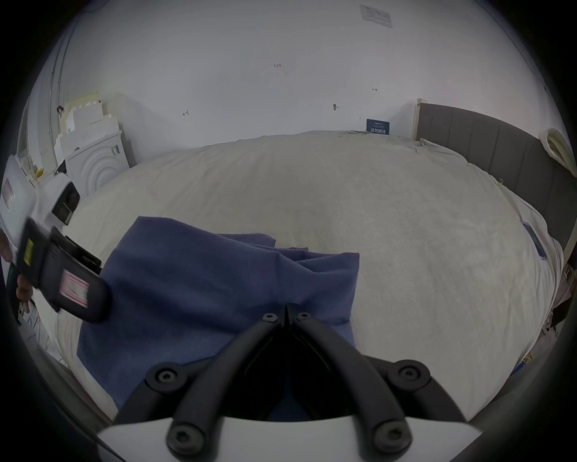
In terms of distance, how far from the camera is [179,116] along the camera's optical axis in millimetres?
842

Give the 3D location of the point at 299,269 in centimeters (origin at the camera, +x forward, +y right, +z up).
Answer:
(12.3, 0.8, -2.8)

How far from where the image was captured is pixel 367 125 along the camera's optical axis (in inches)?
35.79

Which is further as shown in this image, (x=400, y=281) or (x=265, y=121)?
(x=265, y=121)

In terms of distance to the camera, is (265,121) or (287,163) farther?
(265,121)

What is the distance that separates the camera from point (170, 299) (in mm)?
115

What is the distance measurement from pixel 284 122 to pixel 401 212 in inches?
38.20

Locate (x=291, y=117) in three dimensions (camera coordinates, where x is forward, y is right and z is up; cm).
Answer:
(90.1, 1.7, 70.2)

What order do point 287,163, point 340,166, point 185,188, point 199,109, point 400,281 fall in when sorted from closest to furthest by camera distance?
1. point 400,281
2. point 185,188
3. point 340,166
4. point 287,163
5. point 199,109

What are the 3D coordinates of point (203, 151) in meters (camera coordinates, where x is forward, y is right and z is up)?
(0.702, -0.413, 0.385)

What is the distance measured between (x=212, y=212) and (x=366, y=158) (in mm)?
413

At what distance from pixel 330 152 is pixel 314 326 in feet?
1.62

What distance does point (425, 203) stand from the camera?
24.1 cm

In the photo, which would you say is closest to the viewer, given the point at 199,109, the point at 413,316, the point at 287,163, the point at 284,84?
the point at 413,316

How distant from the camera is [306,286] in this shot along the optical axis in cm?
11.8

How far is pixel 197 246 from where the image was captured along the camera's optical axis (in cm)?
12.8

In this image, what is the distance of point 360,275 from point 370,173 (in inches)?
10.72

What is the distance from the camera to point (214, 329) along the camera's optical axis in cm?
11.6

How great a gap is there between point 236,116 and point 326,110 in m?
0.56

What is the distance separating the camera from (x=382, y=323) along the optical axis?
0.11m

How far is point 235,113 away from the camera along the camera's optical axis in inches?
34.35

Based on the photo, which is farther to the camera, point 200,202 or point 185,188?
point 185,188

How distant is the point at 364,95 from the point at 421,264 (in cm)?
114.6
